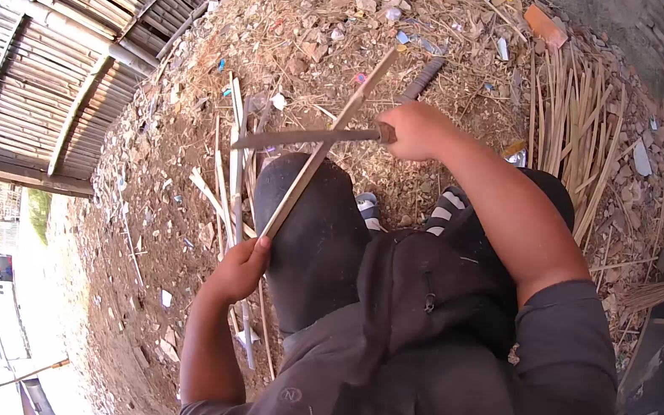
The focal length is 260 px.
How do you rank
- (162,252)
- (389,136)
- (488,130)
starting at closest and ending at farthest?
(389,136) < (488,130) < (162,252)

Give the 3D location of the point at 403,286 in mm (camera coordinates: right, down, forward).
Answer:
(79, 88, 273)

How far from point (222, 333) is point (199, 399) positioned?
0.115 meters

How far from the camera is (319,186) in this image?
0.399 metres

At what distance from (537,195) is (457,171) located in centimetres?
11.3

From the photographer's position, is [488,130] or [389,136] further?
[488,130]

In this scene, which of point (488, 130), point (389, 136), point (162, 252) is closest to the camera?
point (389, 136)

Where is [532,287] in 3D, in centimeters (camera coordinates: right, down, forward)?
(22.3, 9.1, 21.7)

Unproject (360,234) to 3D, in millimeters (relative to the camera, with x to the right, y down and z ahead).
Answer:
(52, 49, 465)

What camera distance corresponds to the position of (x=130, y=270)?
107.4 centimetres

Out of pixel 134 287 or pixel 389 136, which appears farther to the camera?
pixel 134 287

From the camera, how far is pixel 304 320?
40.6cm

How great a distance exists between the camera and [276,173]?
41.0cm

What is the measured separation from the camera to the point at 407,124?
34.4 centimetres

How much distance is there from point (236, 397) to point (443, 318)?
1.086 ft

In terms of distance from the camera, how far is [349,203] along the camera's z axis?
1.488ft

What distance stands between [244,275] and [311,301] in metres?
0.120

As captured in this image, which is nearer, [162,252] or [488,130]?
[488,130]

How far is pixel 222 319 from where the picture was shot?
334mm

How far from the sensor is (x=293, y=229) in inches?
15.72

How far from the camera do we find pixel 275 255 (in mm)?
410

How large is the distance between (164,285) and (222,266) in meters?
0.939

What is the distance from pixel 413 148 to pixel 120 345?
6.267ft
